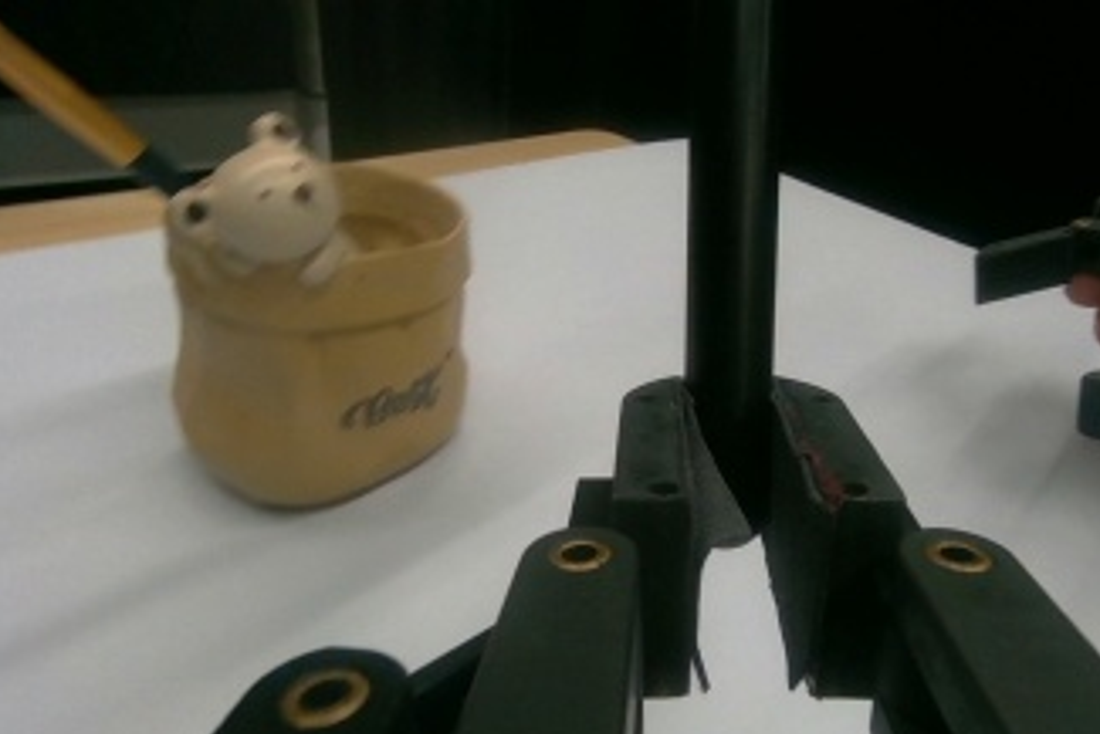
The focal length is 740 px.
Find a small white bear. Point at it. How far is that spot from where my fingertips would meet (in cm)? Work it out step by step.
Where the fingertips would meet: at (717, 456), depth ≈ 11.4 cm
Small white bear: at (262, 211), depth ≈ 15.7 cm
Forward = object depth − fingertip depth = 15.7 − 11.4 = 4.3 cm
Right of the fingertips ≈ -9.4 cm
Down from the fingertips ≈ -5.0 cm
Total distance = √(forward² + right² + down²) = √(4.3² + (-9.4)² + (-5.0)²) = 11.5 cm
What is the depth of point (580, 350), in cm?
31.6
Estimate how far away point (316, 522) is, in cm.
21.1
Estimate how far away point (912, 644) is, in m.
0.066
